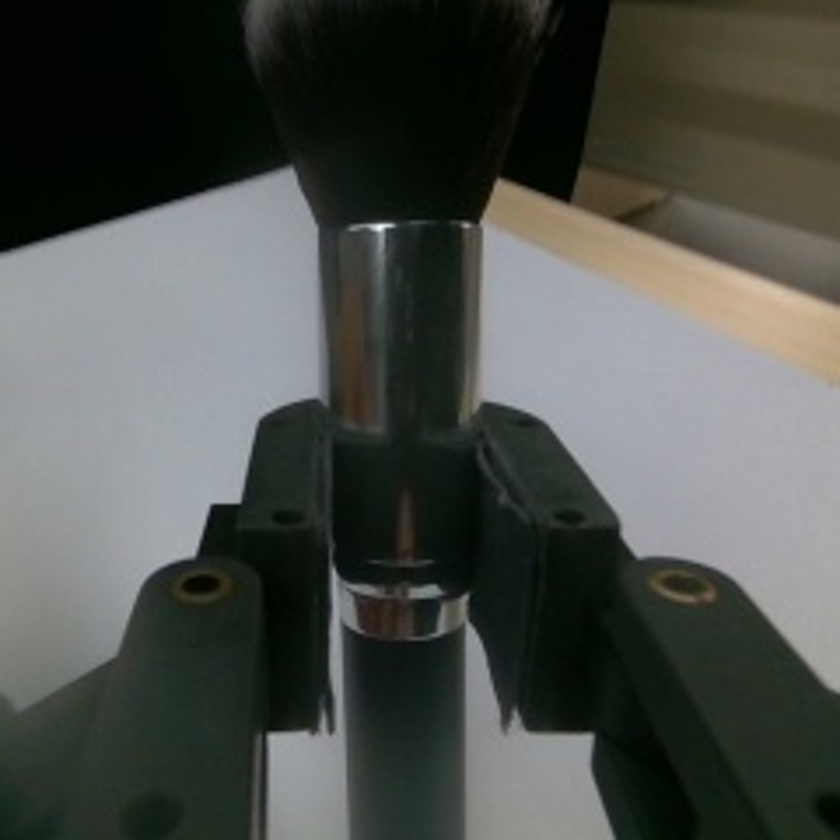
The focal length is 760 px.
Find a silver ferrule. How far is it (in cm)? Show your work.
Position in the image: (397, 271)
Edges: (402, 225), (402, 435)
Span in the image = 435 - 225 = 210 px
Physical span ≈ 2.4 cm
Distance = focal length · physical span / span in the image = 760 · 2.4 / 210 = 8.7 cm
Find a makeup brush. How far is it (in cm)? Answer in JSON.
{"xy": [393, 78], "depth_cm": 7.8}
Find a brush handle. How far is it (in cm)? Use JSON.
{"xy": [404, 673], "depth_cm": 9.1}
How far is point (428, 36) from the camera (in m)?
0.077
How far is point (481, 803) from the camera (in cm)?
18.9
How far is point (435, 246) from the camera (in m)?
0.086
